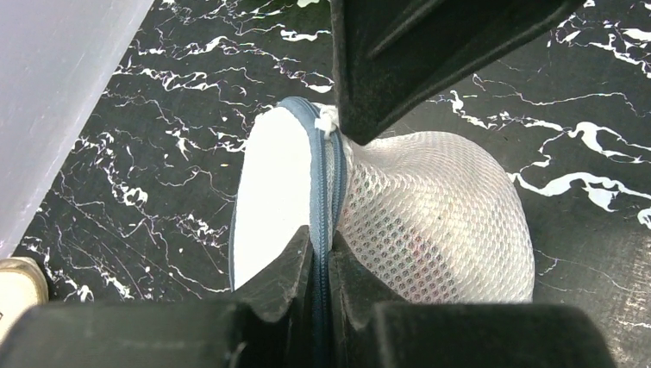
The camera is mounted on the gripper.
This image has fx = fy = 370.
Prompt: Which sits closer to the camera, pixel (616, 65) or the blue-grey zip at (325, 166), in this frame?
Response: Between pixel (616, 65) and the blue-grey zip at (325, 166), the one that comes first in depth is the blue-grey zip at (325, 166).

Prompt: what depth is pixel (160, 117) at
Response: The depth of pixel (160, 117) is 47.9 cm.

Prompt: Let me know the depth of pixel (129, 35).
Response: From the lens, pixel (129, 35) is about 56.9 cm away.

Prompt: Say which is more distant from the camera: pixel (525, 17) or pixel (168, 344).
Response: Of pixel (525, 17) and pixel (168, 344), the more remote from the camera is pixel (525, 17).

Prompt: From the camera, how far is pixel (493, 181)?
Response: Measured from the camera, pixel (493, 181) is 17.1 cm away.

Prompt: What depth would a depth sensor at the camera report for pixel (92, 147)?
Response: The camera is separated from pixel (92, 147) by 52.0 cm.

